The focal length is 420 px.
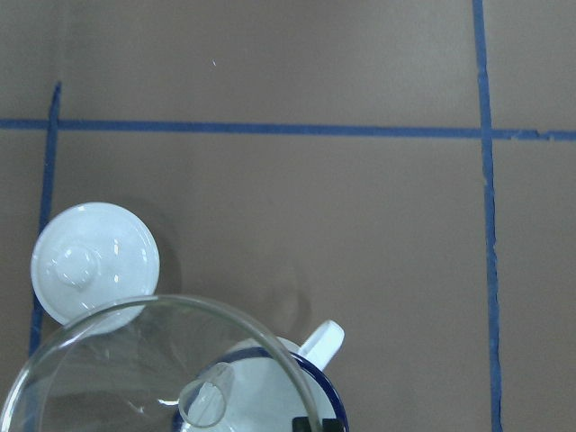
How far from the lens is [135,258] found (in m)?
0.361

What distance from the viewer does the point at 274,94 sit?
388mm

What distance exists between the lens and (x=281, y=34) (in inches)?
15.59

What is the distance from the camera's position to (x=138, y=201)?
1.230 feet

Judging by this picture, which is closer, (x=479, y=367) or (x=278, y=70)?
(x=479, y=367)

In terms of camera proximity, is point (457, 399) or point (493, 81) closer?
point (457, 399)

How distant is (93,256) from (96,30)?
0.216 meters

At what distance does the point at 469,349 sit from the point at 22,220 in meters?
0.408

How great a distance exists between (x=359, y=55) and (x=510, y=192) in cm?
18.7

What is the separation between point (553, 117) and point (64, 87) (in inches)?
17.91

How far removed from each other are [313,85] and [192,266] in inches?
7.87

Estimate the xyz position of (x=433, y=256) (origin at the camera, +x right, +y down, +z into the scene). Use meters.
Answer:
(0.128, 0.033, 0.370)

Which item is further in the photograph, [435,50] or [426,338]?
[435,50]

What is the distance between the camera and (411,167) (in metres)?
0.380

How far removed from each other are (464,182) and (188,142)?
253mm

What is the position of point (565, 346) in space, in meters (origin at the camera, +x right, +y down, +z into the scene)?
(0.239, 0.111, 0.359)

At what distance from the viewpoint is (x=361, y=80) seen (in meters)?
0.390

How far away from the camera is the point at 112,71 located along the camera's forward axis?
0.390 meters

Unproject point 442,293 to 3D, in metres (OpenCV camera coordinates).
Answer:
(0.134, 0.066, 0.365)

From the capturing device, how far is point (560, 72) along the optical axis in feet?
1.287

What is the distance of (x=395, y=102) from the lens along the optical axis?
38.7 centimetres
